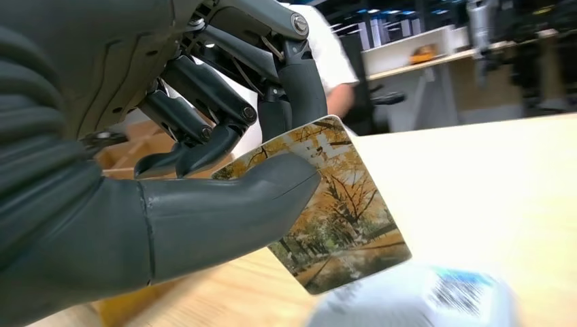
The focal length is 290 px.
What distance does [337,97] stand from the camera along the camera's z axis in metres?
0.836
